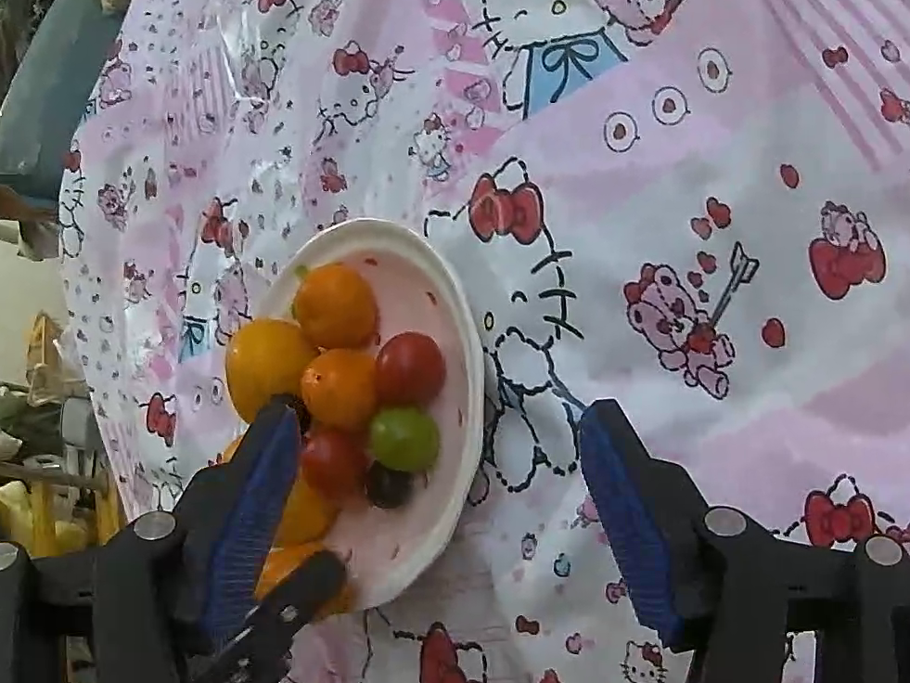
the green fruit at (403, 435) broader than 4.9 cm nope
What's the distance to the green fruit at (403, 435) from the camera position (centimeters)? 23.9
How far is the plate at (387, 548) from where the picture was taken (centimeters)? 24.6
